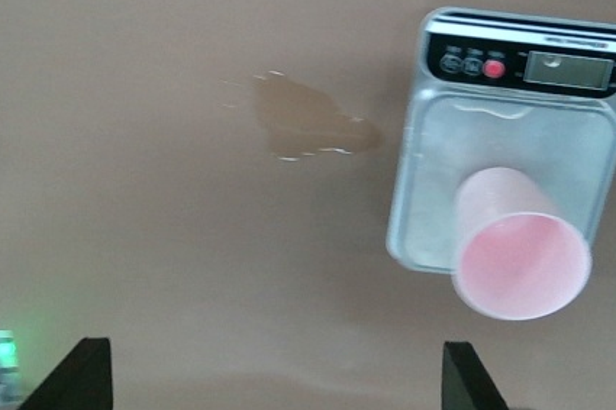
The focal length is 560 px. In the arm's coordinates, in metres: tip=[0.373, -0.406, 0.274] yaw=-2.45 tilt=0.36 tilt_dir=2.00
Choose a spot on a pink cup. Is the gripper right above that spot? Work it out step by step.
Pink cup: pixel (550, 265)
Where the gripper would land: (335, 67)
Offset right in the picture ~ 0.137 m
Offset up in the picture ~ -0.089 m
Picture right, in the arm's axes = (cos(yaw), sin(yaw)) = (cos(-2.45), sin(-2.45)) = (-0.770, -0.638)
Picture up, in the arm's axes = (-sin(yaw), cos(yaw)) = (0.638, -0.770)
Move = offset right * picture right + offset up * picture up = 0.137 * (-0.770, -0.638) + (-0.089) * (0.638, -0.770) = (-0.162, -0.019) m
Target = tip + move = (0.373, -0.406) + (-0.162, -0.019) = (0.211, -0.425) m
Length of the move = sqrt((-0.162)**2 + (-0.019)**2) = 0.163 m
Lined up (within 0.02 m)? 0.163 >= 0.02, so no
